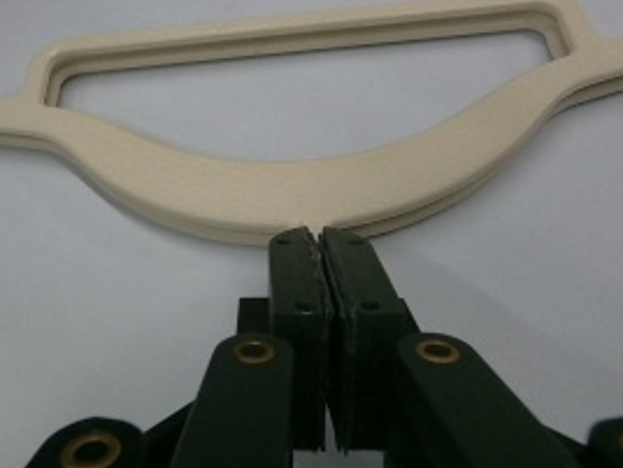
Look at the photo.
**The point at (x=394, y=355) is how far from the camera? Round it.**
3 inches

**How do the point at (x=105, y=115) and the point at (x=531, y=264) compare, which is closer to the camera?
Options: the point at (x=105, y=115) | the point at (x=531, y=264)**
the point at (x=531, y=264)

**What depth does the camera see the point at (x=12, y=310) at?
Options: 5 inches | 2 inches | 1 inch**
5 inches

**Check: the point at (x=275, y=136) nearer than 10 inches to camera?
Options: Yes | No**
Yes

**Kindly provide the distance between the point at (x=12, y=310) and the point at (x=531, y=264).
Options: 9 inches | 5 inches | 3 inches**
5 inches

